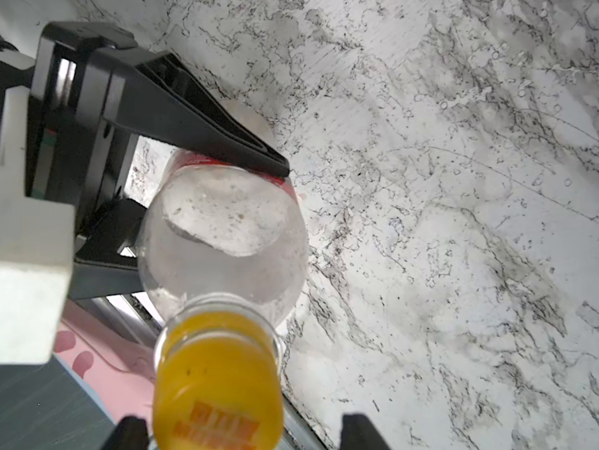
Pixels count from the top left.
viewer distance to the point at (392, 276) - 0.35 m
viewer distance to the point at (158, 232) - 0.15 m
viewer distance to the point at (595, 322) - 0.38 m
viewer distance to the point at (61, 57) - 0.14 m
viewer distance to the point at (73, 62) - 0.14 m
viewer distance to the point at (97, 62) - 0.14 m
